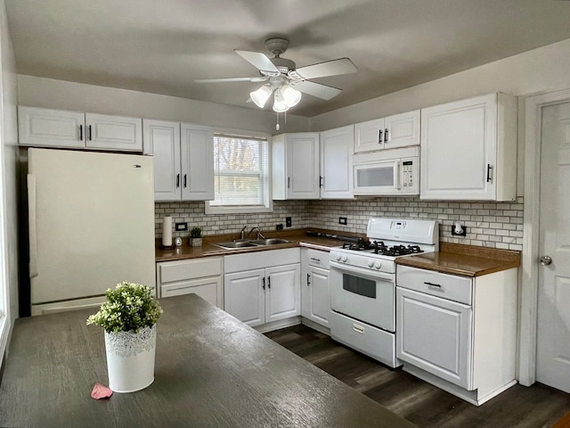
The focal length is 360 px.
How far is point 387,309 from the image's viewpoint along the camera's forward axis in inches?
116

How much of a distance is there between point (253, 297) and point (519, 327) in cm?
227

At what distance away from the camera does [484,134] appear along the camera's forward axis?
262 centimetres

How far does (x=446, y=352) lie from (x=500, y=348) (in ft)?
1.40

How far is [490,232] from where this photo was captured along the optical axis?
2.91 m

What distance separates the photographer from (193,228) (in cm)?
383

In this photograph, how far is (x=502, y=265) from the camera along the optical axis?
8.59ft

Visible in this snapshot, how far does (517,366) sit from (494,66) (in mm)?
2314

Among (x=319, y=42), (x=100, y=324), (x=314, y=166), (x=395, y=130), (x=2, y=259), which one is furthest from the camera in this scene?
(x=314, y=166)

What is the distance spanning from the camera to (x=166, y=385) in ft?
3.67

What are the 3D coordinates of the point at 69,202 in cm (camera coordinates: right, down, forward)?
(-152, -8, 254)

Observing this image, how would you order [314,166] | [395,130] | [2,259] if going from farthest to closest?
[314,166]
[395,130]
[2,259]

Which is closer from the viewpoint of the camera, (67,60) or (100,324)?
(100,324)

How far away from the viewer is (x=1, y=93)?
61.4 inches

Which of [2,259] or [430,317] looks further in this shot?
[430,317]

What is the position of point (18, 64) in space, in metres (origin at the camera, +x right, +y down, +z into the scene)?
(-2.06, -1.15, 2.79)

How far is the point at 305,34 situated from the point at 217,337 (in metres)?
1.88

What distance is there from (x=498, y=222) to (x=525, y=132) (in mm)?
702

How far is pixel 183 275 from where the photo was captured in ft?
10.5

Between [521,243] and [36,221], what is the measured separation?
3465 mm

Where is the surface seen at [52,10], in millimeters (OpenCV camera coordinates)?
(-1282, -1121, 1989)

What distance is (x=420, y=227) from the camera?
10.9 ft

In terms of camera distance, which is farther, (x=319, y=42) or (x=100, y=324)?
(x=319, y=42)
